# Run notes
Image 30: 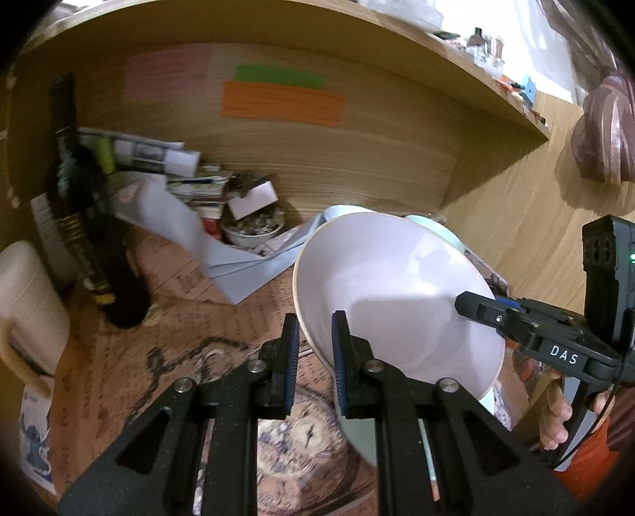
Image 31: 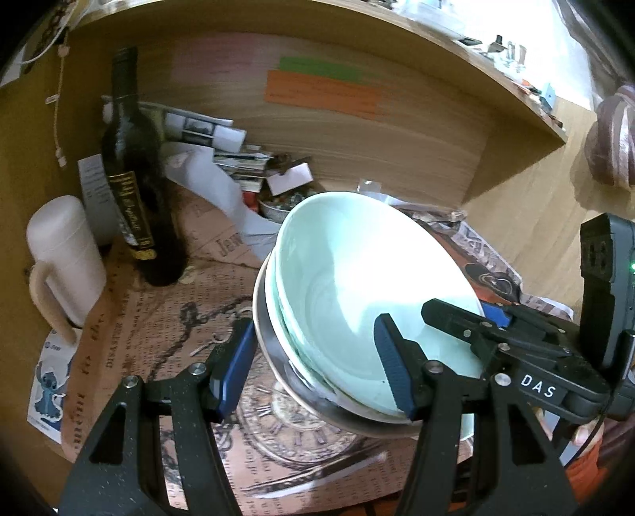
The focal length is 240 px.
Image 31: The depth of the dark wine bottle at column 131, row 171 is 0.177 metres.
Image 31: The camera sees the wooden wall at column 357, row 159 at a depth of 0.460 metres.
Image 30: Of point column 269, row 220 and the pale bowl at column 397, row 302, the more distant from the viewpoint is point column 269, row 220.
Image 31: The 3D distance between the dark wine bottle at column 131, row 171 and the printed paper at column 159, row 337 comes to 0.176 metres.
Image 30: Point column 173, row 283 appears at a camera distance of 0.260 metres.
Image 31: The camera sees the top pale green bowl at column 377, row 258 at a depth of 0.184 metres.
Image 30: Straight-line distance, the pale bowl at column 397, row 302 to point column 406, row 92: 0.405 metres.
